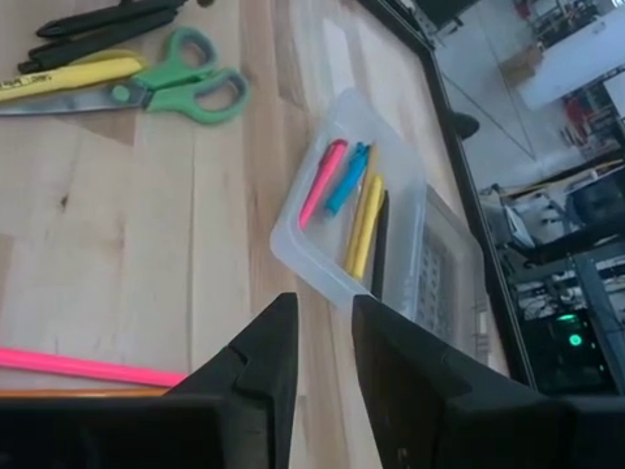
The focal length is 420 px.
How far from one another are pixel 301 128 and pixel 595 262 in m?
3.218

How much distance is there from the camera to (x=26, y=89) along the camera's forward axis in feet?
0.693

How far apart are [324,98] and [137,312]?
0.320 m

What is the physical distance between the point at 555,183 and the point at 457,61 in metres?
1.551

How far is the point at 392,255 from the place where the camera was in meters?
0.399

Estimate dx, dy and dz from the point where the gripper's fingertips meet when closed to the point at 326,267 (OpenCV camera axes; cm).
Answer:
(0.5, 0.4, 18.6)

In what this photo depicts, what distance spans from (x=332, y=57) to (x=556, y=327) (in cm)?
277.1

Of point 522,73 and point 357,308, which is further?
point 522,73

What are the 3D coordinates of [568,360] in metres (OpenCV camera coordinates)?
(1.526, 0.752, 2.607)

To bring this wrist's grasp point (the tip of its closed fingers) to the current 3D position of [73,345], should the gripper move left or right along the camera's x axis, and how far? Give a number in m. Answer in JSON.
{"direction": "left", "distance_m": 0.116}

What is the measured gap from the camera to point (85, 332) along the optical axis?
197 millimetres

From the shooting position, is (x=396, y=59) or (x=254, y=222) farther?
(x=396, y=59)

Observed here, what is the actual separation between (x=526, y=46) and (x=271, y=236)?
4.646 metres

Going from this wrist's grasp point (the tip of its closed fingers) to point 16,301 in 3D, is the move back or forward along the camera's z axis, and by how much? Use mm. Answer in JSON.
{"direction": "forward", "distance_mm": 71}

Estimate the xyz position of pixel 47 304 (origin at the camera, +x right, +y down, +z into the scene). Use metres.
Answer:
(-0.124, 0.033, 0.189)

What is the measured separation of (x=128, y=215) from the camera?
0.236 meters

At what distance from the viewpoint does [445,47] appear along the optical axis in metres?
4.247

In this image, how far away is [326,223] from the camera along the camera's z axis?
1.188 ft

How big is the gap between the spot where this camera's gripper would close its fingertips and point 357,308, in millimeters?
10

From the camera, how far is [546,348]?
2.691 m

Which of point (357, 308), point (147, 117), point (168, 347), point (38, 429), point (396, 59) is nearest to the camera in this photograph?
point (38, 429)

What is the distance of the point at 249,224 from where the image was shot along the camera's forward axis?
1.000 ft

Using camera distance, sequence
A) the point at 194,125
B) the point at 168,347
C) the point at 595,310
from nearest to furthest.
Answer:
the point at 168,347, the point at 194,125, the point at 595,310

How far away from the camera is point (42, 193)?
206 mm

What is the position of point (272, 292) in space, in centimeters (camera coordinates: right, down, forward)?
(-2.8, 4.1, 29.7)

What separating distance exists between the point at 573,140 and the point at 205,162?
449.2cm

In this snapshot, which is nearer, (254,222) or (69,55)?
(69,55)
